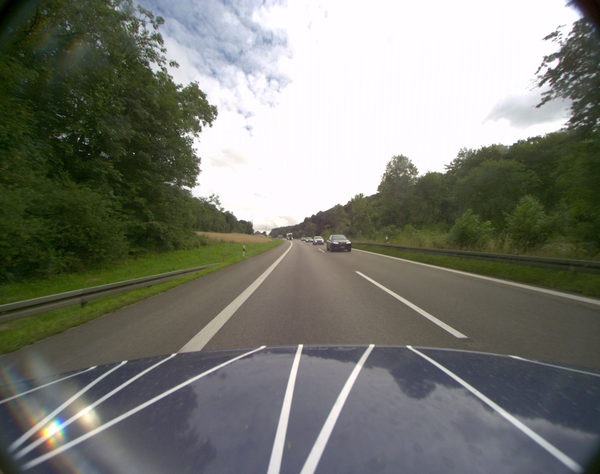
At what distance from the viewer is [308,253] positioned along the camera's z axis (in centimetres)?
2001

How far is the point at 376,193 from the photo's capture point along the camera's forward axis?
60.1 m

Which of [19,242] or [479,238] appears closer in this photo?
[19,242]

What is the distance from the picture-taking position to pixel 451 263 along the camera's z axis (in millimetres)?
9618

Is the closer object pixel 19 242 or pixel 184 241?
pixel 19 242

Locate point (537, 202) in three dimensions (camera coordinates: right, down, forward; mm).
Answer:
(22009, -3386, 19596)

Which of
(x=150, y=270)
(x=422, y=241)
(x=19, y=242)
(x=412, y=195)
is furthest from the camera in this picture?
(x=412, y=195)

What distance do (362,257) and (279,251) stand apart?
40.7 ft

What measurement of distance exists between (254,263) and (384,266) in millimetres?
7826

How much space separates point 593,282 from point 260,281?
360 inches

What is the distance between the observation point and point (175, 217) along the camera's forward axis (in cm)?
1582

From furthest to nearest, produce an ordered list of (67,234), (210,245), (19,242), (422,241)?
(210,245)
(422,241)
(67,234)
(19,242)

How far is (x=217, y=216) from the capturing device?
25.8 meters

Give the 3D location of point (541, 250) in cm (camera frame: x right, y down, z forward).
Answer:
(996, 48, 873)

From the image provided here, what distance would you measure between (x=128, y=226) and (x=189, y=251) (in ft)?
21.5

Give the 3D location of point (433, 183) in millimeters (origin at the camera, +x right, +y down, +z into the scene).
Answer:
(34171, -14445, 54203)

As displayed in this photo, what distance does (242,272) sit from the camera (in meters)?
10.3

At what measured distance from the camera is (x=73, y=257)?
826 centimetres

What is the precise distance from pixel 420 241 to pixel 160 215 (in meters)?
19.7

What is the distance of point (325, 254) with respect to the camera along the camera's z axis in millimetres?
18990

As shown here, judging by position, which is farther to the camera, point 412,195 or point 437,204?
point 412,195

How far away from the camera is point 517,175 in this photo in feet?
78.7

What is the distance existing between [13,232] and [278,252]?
735 inches
